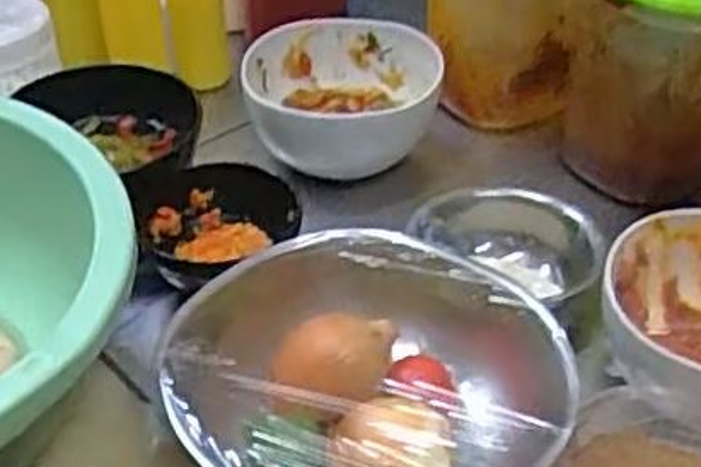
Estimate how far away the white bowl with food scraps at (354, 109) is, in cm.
78.2
